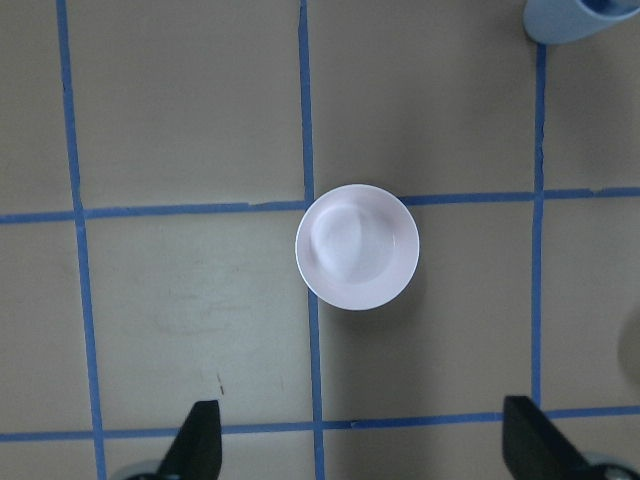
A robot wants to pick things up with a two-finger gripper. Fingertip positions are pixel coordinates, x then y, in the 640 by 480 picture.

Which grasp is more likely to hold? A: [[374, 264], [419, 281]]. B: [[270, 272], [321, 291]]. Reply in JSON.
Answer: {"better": "A", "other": "finger_hits_object"}

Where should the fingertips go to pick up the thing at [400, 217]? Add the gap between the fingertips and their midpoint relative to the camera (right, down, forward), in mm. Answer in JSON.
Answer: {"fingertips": [[371, 231], [410, 202]], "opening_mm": 49, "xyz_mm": [70, -25, 471]}

